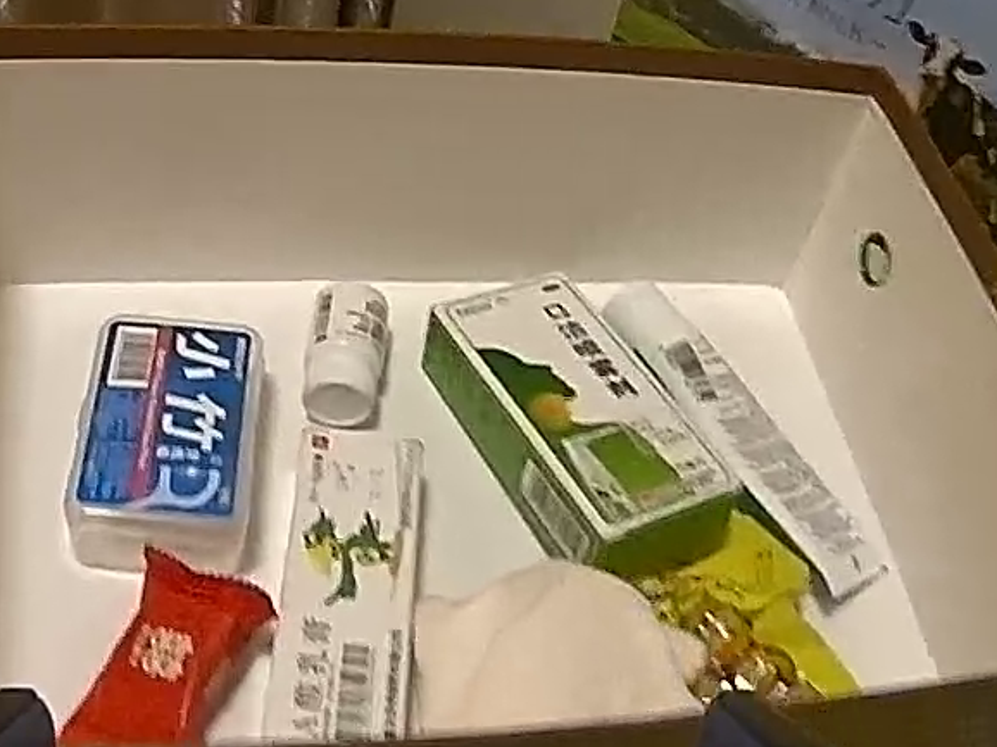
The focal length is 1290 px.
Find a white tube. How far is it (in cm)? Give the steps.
Position in the image: (742, 425)
Endpoints: (626, 286), (863, 589)
Size in the image = √((863 − 626)² + (589 − 286)²) = 385 px
Physical size ≈ 14.3 cm
Depth = focal length × physical size ÷ size in the image = 1290 × 14.3 ÷ 385 = 47.9 cm
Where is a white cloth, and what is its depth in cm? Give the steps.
Position in the image: (542, 652)
Endpoints: (417, 653), (681, 633)
Size in the image = √((681 − 417)² + (653 − 633)²) = 265 px
Physical size ≈ 7.8 cm
Depth = focal length × physical size ÷ size in the image = 1290 × 7.8 ÷ 265 = 38.0 cm
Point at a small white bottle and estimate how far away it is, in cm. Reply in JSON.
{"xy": [349, 347], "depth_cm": 44.4}
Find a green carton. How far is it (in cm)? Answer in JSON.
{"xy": [575, 425], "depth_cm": 41.9}
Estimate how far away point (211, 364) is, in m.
0.421
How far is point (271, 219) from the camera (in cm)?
46.6
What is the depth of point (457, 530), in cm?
43.0
